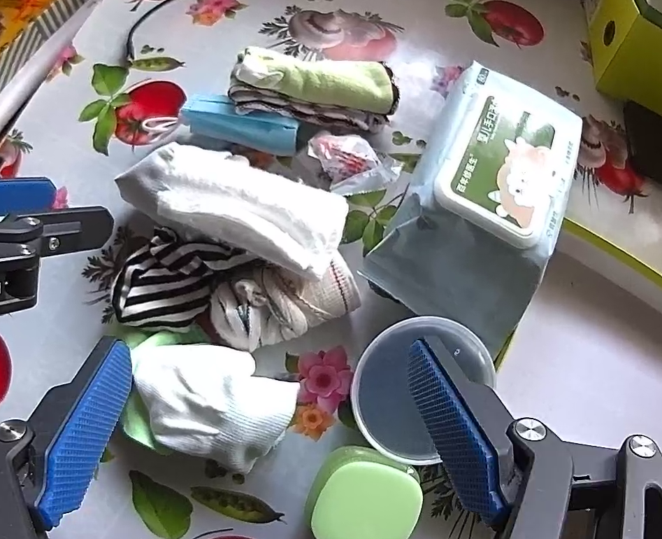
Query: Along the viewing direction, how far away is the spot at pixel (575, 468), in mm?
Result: about 75 millimetres
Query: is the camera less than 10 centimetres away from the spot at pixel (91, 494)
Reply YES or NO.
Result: NO
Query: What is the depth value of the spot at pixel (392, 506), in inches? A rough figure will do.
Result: about 7 inches
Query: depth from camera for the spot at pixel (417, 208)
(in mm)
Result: about 226 millimetres
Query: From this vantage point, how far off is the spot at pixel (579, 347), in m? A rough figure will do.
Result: about 0.26 metres
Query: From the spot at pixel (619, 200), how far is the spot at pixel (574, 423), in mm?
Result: about 175 millimetres
